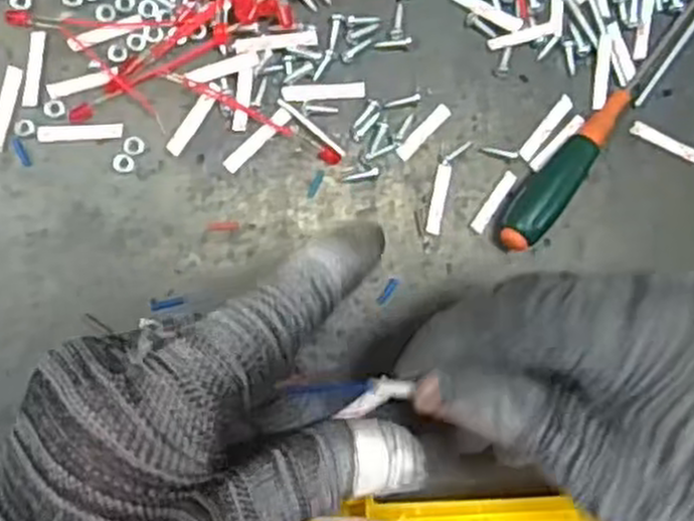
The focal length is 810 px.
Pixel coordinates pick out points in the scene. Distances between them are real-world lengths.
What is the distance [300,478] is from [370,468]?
0.82 inches

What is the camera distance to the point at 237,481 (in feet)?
0.680

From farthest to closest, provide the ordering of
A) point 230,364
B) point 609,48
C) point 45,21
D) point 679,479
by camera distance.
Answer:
point 609,48 → point 45,21 → point 679,479 → point 230,364

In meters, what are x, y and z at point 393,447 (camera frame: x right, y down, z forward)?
(0.012, 0.051, 0.227)

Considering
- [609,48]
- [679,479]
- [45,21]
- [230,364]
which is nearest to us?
[230,364]

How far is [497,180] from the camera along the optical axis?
31.4 cm

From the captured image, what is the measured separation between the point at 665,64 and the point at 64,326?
0.831 feet

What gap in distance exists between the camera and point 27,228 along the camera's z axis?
0.284 meters

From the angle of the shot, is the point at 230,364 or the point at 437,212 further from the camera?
the point at 437,212

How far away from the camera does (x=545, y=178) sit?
0.307 meters

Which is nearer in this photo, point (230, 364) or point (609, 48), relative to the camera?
point (230, 364)

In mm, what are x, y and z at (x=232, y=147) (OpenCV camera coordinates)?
(-43, -42, 295)

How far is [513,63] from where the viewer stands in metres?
0.316

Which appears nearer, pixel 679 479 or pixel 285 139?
pixel 679 479

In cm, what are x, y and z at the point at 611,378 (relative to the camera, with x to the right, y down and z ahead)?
(6.9, 3.0, 21.8)

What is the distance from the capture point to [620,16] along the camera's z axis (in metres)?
0.319

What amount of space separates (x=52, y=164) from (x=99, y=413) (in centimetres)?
13.7

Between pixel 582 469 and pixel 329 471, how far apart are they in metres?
0.070

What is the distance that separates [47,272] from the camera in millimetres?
284

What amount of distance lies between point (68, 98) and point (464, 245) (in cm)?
15.8

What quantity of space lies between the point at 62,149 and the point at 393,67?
12.8 cm

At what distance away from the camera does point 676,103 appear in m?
0.327

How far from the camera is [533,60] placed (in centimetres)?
31.6
